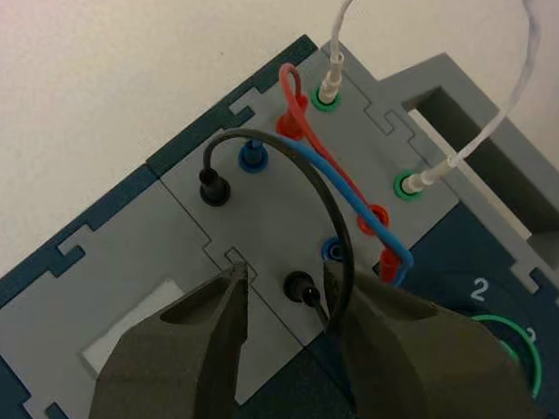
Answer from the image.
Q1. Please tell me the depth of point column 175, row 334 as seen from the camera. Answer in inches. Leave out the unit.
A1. 3.0

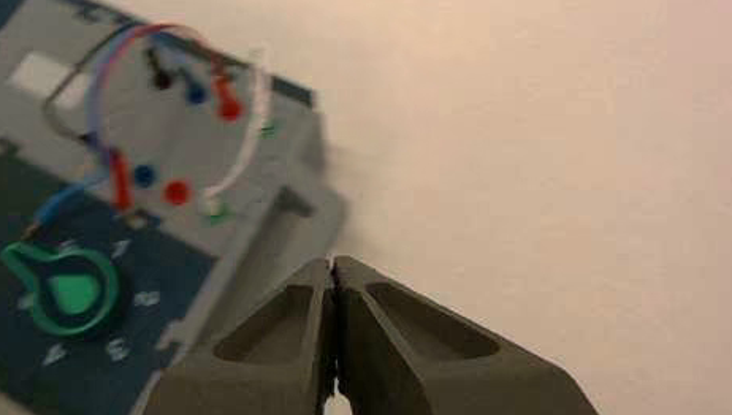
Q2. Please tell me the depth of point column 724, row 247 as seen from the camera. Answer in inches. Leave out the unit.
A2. 17.2

